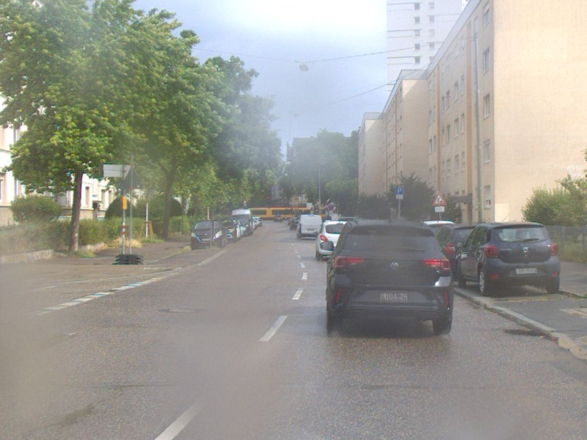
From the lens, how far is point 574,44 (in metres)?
52.6

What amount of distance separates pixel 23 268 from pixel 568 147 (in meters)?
35.7

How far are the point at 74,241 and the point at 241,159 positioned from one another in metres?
23.5

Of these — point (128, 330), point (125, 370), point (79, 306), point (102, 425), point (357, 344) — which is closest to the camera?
point (102, 425)

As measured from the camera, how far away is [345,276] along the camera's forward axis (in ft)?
37.7

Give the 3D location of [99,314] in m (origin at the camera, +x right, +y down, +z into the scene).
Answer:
(-3.08, 1.46, 14.60)

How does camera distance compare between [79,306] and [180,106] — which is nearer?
[79,306]

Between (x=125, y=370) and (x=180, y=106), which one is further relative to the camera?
(x=180, y=106)

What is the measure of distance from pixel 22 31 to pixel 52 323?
865 inches

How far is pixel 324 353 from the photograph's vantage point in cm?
1067

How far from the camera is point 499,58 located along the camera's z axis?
2083 inches

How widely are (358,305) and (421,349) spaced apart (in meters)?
0.97

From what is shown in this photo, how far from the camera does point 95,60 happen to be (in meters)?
35.5

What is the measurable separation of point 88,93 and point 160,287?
680 inches

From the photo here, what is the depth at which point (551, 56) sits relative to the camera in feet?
173

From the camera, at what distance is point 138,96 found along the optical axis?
35.9 m

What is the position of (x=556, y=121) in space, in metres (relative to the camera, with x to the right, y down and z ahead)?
(16.04, -5.75, 52.74)

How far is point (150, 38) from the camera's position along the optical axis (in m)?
34.2

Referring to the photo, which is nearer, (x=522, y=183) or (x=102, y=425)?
(x=102, y=425)

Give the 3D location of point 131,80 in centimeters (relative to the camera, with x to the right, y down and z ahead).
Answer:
(-618, -513, 3499)

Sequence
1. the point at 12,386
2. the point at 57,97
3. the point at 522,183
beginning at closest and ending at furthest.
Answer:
the point at 12,386 < the point at 57,97 < the point at 522,183

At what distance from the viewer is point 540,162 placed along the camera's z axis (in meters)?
52.8

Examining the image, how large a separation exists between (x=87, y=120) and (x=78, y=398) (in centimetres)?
2663
